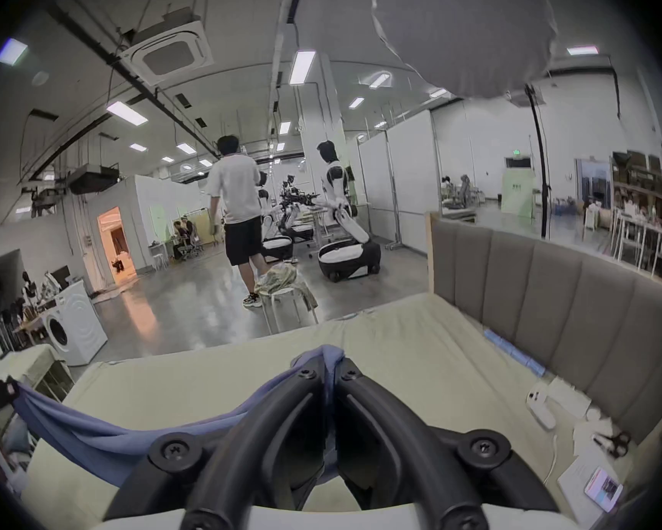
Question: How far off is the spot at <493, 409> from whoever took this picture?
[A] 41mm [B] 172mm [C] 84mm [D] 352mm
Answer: D

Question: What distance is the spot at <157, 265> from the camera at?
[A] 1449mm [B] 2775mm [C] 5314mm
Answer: C

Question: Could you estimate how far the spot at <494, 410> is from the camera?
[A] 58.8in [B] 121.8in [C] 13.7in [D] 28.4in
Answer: C

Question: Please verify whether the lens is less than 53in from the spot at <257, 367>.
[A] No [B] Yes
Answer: B

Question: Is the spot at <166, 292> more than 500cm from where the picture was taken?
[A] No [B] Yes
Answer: A

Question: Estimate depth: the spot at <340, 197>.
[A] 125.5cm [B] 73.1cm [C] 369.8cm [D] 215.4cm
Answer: D

